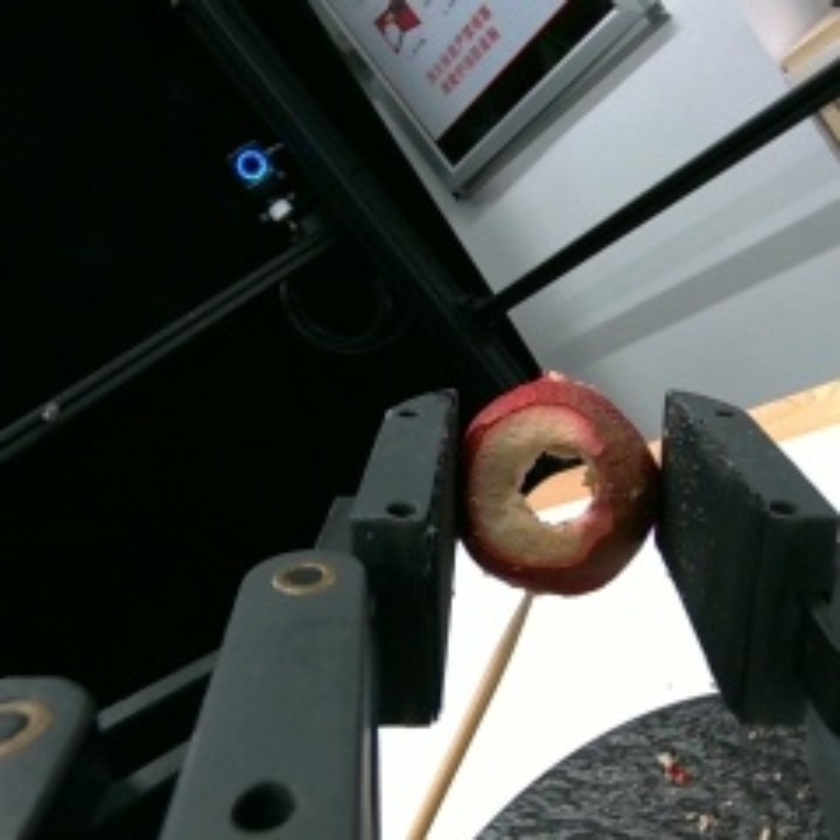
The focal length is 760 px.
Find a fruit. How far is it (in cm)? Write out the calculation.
Position in the image: (551, 418)
Edge pixels: (557, 593), (565, 380)
Apparent size = sqrt((565 - 557)^2 + (593 - 380)^2) = 213 px
Physical size ≈ 3.1 cm
Distance = focal length * physical size / apparent size = 760 * 3.1 / 213 = 11.1 cm
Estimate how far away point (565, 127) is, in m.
1.669
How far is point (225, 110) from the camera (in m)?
1.547
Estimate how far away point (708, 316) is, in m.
1.768
